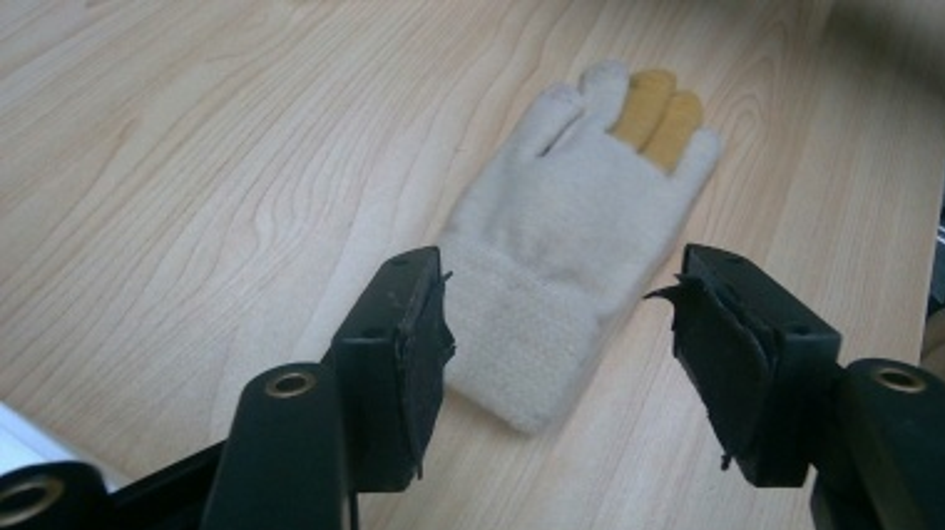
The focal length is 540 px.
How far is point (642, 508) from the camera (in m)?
0.198
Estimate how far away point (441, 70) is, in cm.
27.2
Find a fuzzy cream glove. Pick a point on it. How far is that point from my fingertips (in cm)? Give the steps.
Where the fingertips would meet: pixel (551, 275), depth ≈ 10.8 cm
Fuzzy cream glove: pixel (565, 222), depth ≈ 23.8 cm
Ahead = object depth - fingertip depth = 23.8 - 10.8 = 13.0 cm
Right of the fingertips ≈ 1.2 cm
Down from the fingertips ≈ -2.9 cm
Distance = √(ahead² + right² + down²) = √(13.0² + 1.2² + (-2.9)²) = 13.4 cm
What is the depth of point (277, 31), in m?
0.265
